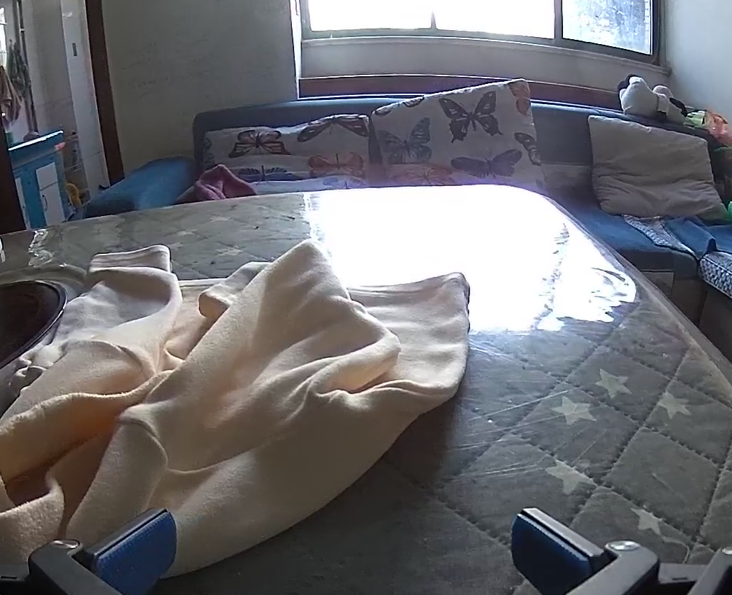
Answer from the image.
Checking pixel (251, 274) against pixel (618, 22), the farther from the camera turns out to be pixel (618, 22).
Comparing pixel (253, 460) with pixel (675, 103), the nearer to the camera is pixel (253, 460).
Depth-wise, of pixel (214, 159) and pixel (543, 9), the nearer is pixel (214, 159).
